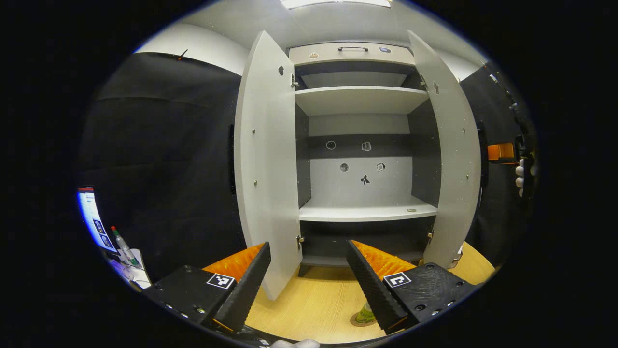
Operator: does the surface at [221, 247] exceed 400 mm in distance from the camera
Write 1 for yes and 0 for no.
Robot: 1
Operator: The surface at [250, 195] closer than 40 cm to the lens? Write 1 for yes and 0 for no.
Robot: 1
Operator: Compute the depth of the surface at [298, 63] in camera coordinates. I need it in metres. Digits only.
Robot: 0.416
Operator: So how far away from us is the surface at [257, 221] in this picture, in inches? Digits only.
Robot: 9.5
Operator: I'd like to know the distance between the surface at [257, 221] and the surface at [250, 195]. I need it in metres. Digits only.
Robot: 0.053
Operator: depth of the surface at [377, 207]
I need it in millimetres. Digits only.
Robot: 501
